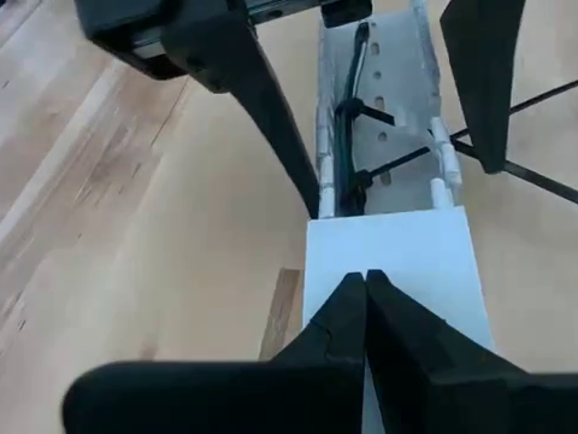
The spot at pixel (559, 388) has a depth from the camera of 3 centimeters.
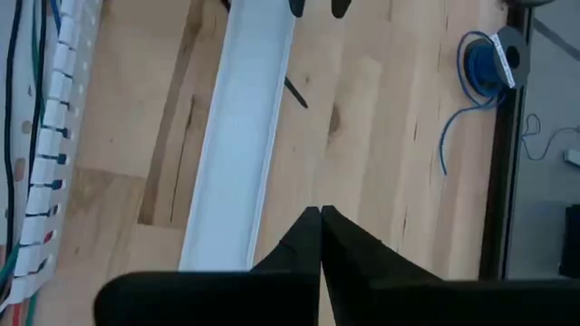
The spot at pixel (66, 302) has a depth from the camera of 18 centimeters.
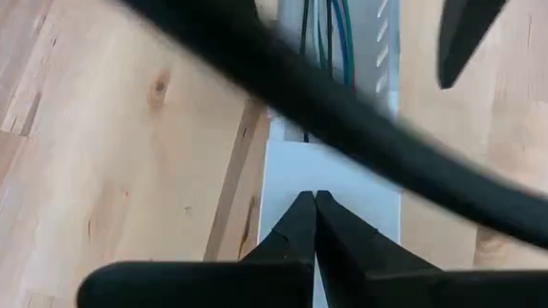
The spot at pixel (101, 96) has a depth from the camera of 15 centimeters.
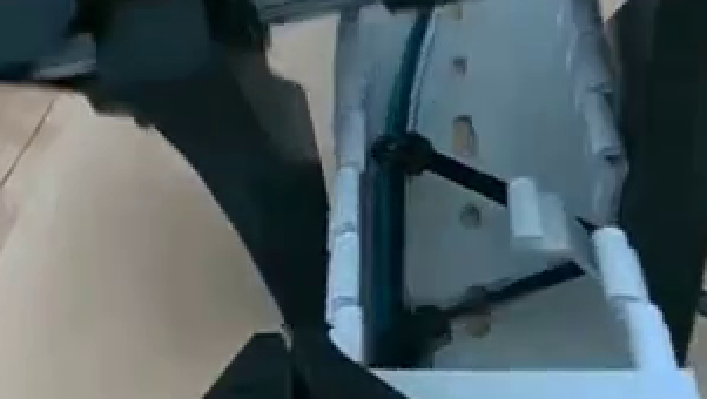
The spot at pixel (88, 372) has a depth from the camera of 17 centimeters.
